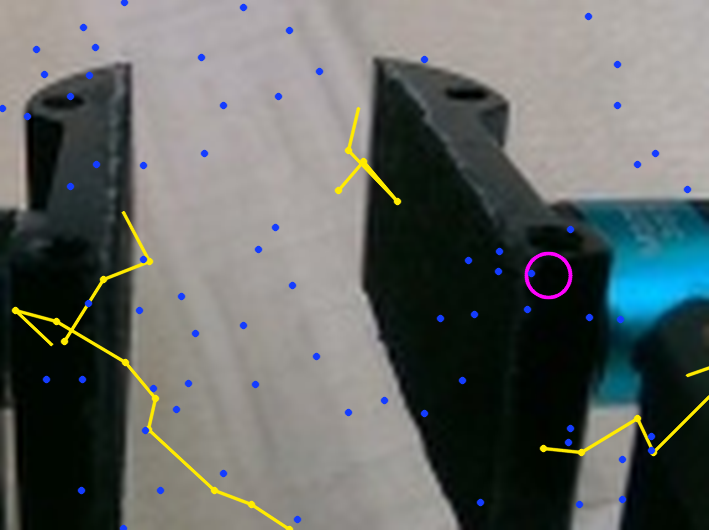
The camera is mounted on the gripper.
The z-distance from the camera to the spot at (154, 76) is 20.1 cm.
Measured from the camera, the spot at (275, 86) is 20.2 cm away.
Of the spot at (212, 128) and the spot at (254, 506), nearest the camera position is the spot at (254, 506).
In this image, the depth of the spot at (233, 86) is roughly 20.1 cm.
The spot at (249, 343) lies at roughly 18.0 cm from the camera.
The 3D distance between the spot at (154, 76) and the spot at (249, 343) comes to 5.4 cm.
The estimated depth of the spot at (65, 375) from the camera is 7.6 cm.
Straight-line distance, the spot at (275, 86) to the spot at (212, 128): 1.4 cm.
